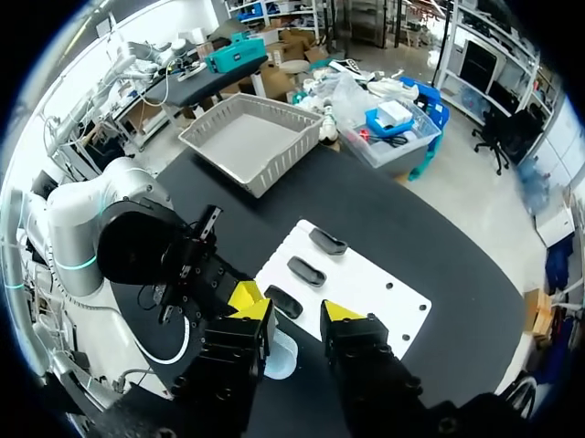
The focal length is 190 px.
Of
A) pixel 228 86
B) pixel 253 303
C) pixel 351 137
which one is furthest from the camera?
pixel 228 86

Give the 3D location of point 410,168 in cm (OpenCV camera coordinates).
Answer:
(47.1, -25.2, 66.8)

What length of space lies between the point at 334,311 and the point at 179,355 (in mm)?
379

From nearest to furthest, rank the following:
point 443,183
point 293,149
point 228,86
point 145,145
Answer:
point 293,149, point 228,86, point 443,183, point 145,145

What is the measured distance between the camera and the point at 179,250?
145mm

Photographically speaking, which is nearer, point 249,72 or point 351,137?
point 351,137

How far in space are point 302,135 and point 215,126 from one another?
1.112 feet

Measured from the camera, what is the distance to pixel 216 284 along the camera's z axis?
13.2 cm

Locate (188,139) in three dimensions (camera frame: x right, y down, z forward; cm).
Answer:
(-32.3, -27.1, 46.7)

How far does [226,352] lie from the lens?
74mm

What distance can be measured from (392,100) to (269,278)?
2.677ft

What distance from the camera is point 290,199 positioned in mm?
394

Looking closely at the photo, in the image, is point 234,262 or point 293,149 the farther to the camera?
point 293,149

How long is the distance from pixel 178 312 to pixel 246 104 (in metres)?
0.612

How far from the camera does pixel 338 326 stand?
9.0 cm

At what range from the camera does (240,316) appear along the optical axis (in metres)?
0.099

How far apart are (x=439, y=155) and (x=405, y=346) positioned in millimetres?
1802

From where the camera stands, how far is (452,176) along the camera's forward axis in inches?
48.48

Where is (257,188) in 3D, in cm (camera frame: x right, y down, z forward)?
(-7.8, -8.1, 37.1)

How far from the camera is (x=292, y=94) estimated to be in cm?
145.7

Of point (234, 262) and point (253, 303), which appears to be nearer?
point (253, 303)

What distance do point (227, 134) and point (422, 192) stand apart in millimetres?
1349

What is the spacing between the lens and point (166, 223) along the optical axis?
139 mm
